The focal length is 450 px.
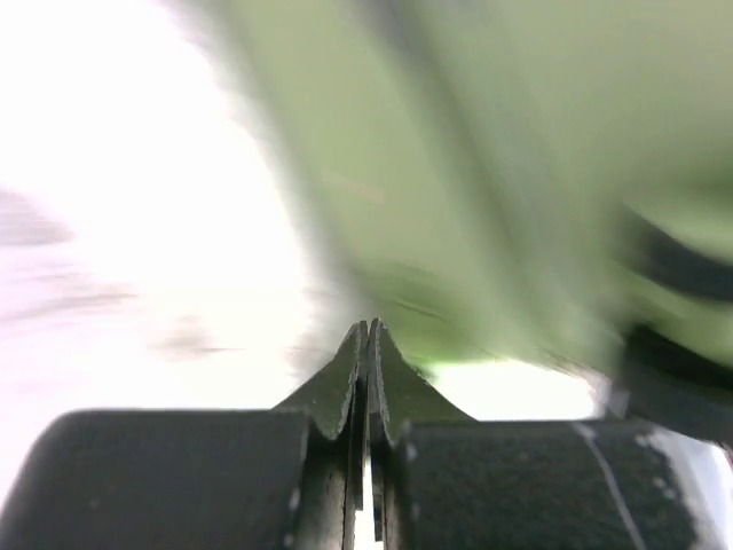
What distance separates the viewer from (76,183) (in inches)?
6.89

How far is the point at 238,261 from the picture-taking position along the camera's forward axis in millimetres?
219

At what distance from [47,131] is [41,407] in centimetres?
10.4

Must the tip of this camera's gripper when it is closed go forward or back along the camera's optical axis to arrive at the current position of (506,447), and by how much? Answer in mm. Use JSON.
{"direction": "back", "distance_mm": 117}

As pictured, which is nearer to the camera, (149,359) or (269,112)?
(149,359)

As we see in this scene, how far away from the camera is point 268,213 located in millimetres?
238

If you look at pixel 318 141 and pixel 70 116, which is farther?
pixel 318 141

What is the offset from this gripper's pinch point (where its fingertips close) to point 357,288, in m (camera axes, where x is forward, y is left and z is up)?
(0.125, 0.008, 0.012)

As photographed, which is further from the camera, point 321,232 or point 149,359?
point 321,232

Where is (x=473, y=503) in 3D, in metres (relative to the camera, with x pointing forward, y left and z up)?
(0.030, -0.007, -0.015)

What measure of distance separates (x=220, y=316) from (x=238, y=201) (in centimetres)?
6.1

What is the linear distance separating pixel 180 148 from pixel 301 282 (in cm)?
8.9

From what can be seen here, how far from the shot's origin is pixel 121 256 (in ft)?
0.593

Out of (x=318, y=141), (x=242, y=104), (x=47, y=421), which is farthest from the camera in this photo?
(x=318, y=141)

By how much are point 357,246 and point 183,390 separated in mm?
137

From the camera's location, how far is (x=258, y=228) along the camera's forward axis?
23.1 centimetres

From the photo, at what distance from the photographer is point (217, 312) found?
0.670 ft

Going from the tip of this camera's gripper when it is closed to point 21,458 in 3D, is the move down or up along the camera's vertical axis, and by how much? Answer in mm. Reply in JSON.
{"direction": "down", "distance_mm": 41}

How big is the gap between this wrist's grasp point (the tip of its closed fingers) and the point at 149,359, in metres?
0.094

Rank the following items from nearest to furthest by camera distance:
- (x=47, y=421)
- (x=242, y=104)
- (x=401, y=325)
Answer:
(x=47, y=421) < (x=242, y=104) < (x=401, y=325)

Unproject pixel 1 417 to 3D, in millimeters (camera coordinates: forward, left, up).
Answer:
(143, 120, -45)

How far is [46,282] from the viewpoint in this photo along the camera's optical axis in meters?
0.161

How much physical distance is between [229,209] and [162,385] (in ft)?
0.293

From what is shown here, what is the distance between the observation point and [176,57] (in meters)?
0.220

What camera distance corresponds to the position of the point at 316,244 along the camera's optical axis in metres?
0.257

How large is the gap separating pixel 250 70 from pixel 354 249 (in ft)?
0.391

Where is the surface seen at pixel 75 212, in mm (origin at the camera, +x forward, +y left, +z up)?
(172, 116, 25)
